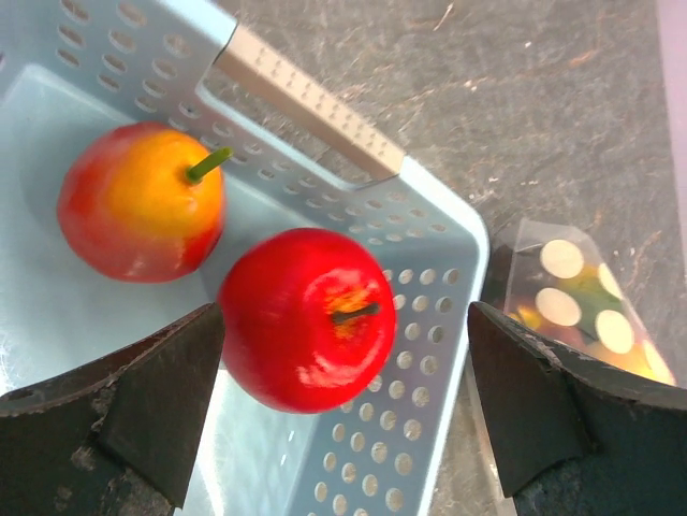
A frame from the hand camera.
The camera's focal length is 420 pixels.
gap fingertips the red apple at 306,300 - 15 millimetres
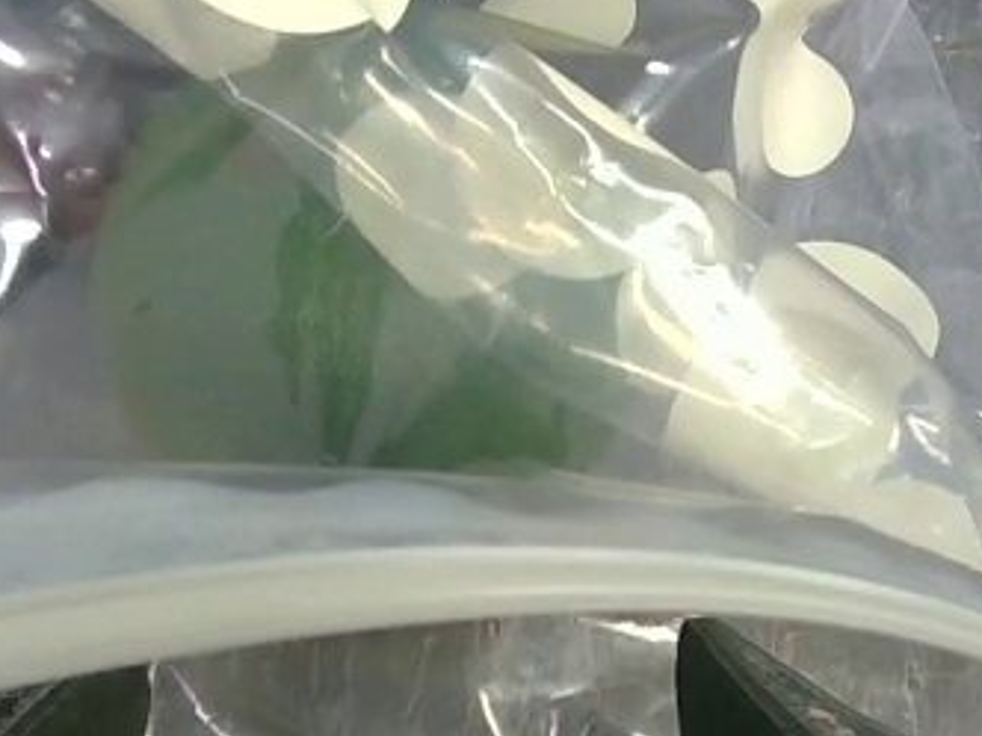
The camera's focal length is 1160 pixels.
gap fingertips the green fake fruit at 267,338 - 44 millimetres
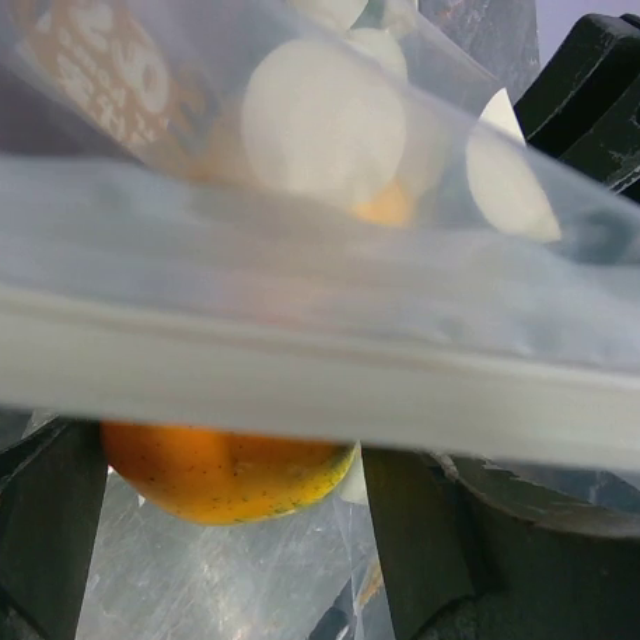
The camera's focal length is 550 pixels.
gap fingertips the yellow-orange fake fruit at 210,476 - 37 millimetres
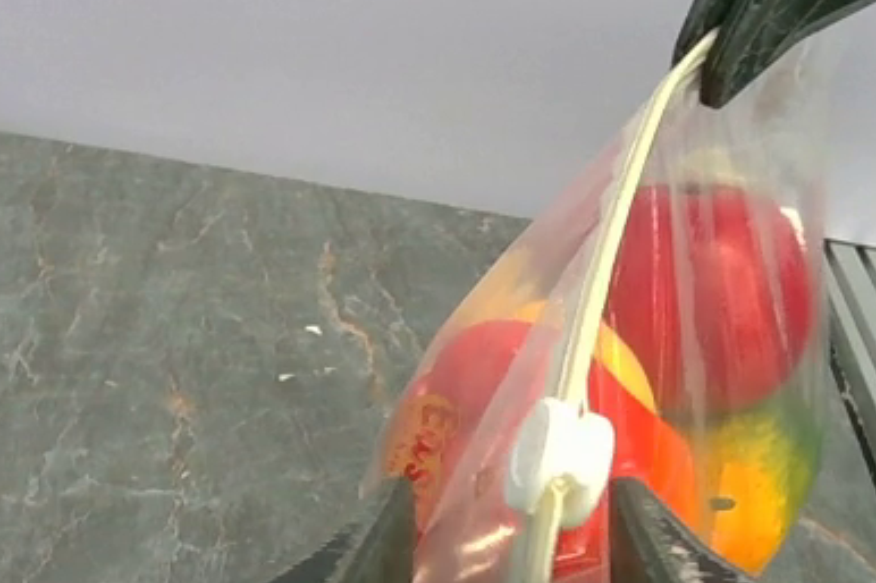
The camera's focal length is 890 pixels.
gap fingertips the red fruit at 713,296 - 76 millimetres
